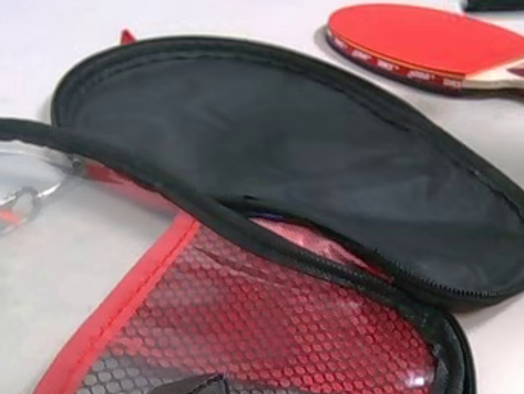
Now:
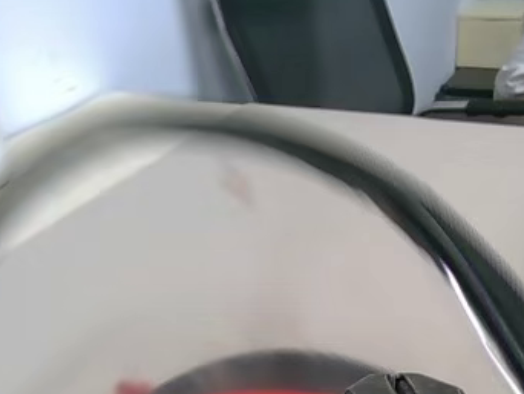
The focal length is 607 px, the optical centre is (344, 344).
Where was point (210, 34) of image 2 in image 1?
out of view
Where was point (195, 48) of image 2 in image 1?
out of view
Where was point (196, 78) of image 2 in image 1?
out of view
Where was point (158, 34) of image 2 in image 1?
out of view
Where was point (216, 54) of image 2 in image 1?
out of view
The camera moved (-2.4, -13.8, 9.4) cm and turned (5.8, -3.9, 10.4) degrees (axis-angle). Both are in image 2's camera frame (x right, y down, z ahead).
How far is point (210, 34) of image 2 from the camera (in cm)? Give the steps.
Same point in image 1: out of view, so can't triangulate
Depth by eye: about 95.1 cm
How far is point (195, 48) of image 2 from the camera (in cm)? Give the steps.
Same point in image 1: out of view, so can't triangulate
Depth by eye: about 92.3 cm
